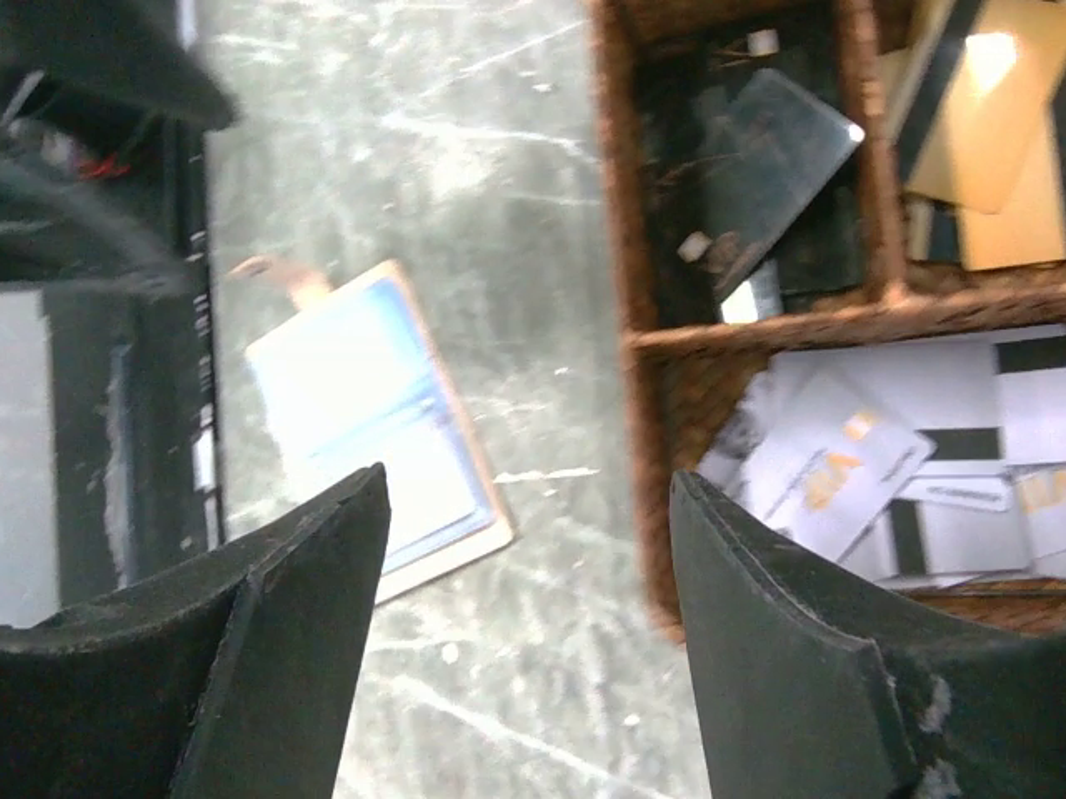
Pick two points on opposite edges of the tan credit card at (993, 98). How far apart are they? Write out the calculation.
Actual size ~ 5.6 cm
Endpoints: (907, 63), (1042, 118)
Size in pixels = sqrt((1042 - 907)**2 + (118 - 63)**2) = 146 px
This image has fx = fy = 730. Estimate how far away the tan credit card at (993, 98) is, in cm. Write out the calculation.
Distance from the camera = focal length * actual size / size in pixels = 730 * 5.6 / 146 = 28.0 cm
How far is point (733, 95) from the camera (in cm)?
32.1
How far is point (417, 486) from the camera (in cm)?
36.4
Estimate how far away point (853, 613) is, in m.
0.076
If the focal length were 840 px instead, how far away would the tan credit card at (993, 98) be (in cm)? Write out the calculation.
Distance from the camera = focal length * actual size / size in pixels = 840 * 5.6 / 146 = 32.2 cm
